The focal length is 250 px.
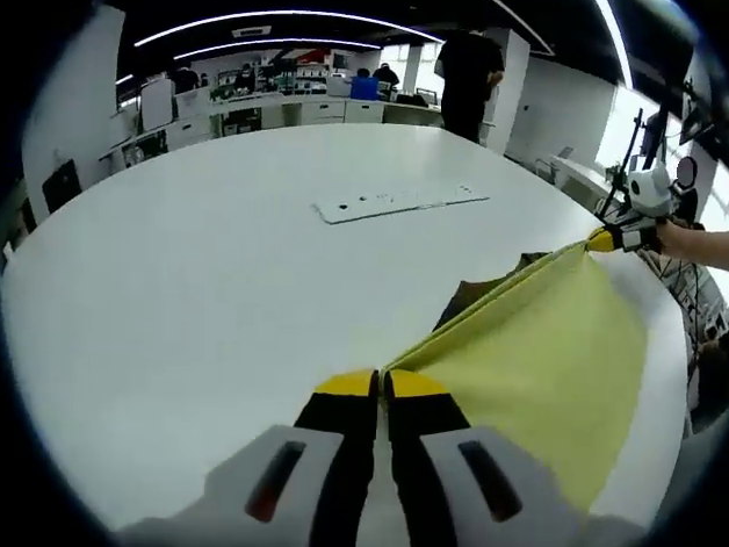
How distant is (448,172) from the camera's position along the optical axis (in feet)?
1.466

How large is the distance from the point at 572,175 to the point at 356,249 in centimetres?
219.4

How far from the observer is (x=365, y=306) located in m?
0.193

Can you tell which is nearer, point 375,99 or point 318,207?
point 318,207

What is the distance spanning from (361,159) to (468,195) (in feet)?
0.710

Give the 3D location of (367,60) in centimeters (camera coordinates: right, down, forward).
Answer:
(-3.0, -542.9, 451.8)

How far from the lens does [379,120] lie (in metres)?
1.985

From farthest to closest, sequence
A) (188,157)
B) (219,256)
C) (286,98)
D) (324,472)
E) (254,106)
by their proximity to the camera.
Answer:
1. (286,98)
2. (254,106)
3. (188,157)
4. (219,256)
5. (324,472)

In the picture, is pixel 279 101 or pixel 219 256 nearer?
pixel 219 256

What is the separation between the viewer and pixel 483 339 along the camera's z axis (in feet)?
0.486

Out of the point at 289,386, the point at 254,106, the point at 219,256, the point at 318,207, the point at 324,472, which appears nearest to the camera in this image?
the point at 324,472

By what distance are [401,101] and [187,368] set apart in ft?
9.101

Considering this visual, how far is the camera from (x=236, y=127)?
3375 mm

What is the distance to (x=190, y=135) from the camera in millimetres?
1279

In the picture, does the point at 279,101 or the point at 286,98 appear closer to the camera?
the point at 279,101

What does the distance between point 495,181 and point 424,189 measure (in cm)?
22.6

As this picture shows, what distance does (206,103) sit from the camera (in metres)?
1.292

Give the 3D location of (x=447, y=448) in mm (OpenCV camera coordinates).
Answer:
(22, 50, 53)

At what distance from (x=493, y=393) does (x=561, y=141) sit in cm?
509.6

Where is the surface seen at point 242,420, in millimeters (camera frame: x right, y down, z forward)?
(-76, 91, 116)

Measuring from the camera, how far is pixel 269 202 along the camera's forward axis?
29.8 cm

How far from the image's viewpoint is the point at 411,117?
2.212 meters

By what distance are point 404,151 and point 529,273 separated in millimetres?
464
